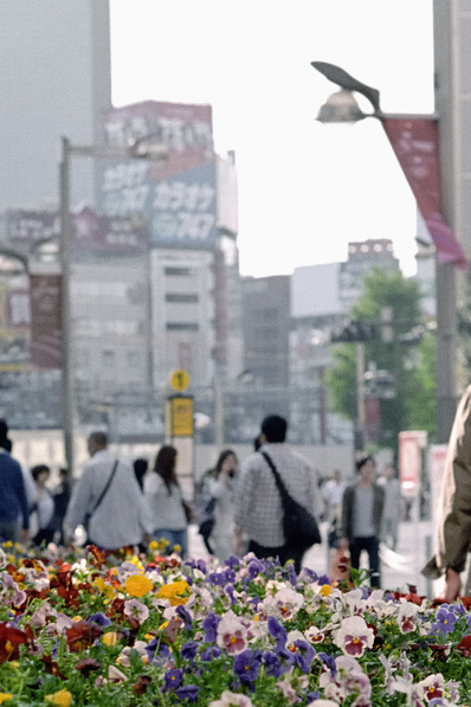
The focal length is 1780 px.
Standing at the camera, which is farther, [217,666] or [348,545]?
[348,545]

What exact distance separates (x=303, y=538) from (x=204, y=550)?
77.4ft

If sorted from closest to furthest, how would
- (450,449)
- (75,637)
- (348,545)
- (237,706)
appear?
(237,706) → (75,637) → (450,449) → (348,545)

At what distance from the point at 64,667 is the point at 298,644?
2.25 feet

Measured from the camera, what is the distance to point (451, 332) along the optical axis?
41.7 ft

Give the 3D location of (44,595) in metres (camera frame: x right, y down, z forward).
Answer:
(-0.66, 0.83, 6.09)

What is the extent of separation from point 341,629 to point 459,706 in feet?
1.14

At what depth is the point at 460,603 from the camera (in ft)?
18.1

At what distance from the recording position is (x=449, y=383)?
12.7 m

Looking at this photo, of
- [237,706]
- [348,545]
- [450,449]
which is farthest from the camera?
[348,545]

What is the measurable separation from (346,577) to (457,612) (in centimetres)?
115

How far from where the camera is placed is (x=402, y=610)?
522 centimetres

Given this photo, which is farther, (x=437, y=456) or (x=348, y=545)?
(x=348, y=545)

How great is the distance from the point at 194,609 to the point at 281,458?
6831 millimetres

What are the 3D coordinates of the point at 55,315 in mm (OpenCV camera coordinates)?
(-2617, -548, 25796)

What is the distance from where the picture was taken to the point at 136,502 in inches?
530

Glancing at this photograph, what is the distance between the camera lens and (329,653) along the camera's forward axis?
179 inches

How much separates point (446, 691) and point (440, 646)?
676 mm

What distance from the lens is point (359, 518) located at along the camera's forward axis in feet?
60.3

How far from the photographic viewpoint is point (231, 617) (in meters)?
4.15

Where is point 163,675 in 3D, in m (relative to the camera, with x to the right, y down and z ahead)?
(-0.17, 0.75, 4.14)

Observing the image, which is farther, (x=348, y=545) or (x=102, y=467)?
(x=348, y=545)

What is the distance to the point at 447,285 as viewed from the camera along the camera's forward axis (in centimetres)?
1283
